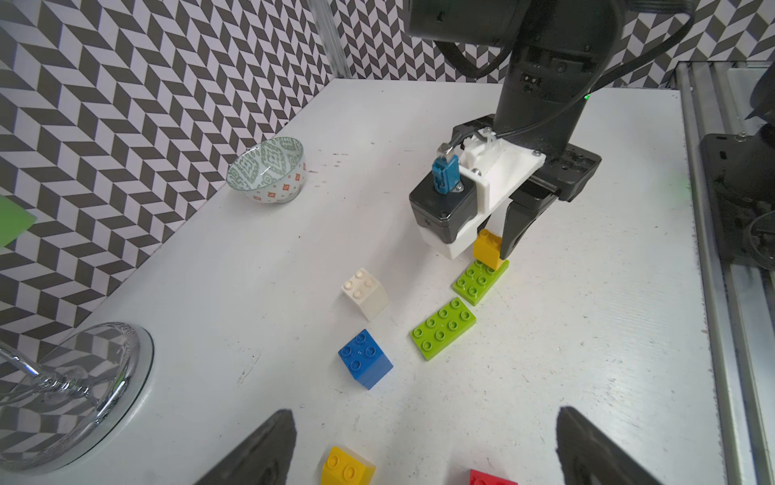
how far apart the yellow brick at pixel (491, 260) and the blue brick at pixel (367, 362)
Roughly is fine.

0.15 m

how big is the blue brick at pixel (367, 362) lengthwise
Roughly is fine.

0.04 m

